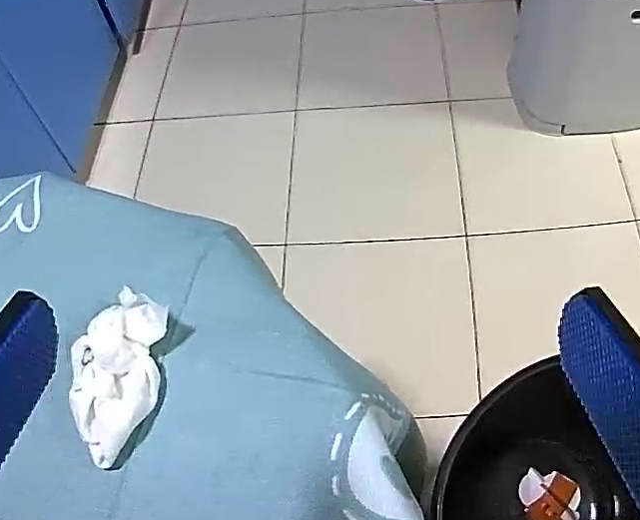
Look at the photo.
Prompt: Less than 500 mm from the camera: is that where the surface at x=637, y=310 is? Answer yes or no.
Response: No.

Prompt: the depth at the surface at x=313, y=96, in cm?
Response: Approx. 119.6 cm.

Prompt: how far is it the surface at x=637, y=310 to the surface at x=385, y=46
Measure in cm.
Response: Approx. 74.1 cm.

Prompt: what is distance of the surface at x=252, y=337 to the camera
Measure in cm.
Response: Approx. 30.5 cm.

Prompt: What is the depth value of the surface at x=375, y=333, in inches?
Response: Approx. 37.1 in.

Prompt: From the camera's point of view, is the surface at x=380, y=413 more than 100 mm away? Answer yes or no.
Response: Yes.

